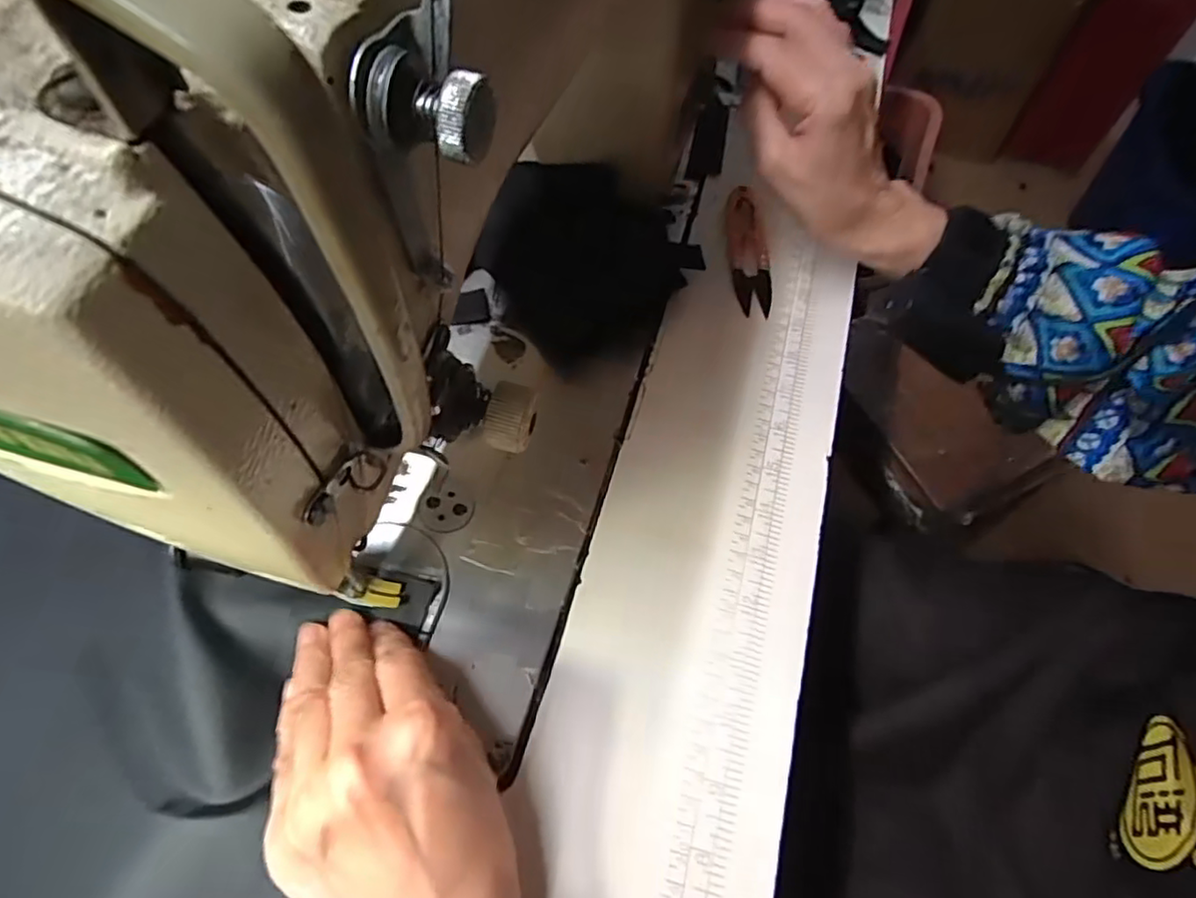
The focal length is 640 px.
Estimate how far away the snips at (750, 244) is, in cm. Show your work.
Edge pixels: (738, 186), (764, 317)
Physical size ≈ 8.5 cm
Size in pixels = √((764 − 738)² + (317 − 186)²) = 134 px
Distance = focal length × physical size / size in pixels = 640 × 8.5 / 134 = 40.6 cm
